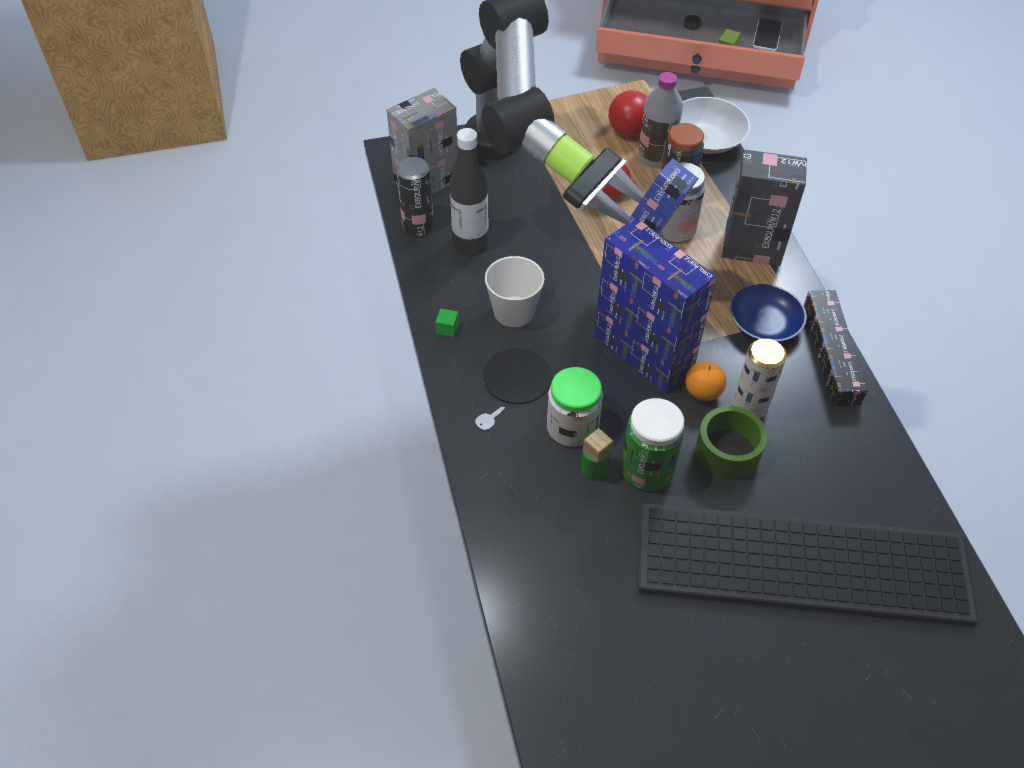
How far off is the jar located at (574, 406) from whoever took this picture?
Approximately 143 cm.
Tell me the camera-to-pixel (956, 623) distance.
The camera is 135 cm from pixel (956, 623).
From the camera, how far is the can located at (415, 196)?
It's about 168 cm away.
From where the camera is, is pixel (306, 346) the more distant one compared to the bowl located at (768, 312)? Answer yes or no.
yes
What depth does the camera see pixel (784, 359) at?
The depth is 144 cm.
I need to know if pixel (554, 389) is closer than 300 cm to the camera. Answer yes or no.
yes
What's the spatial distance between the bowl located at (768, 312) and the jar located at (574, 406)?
42 cm or so.
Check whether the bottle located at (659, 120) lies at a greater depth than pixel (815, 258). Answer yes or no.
no
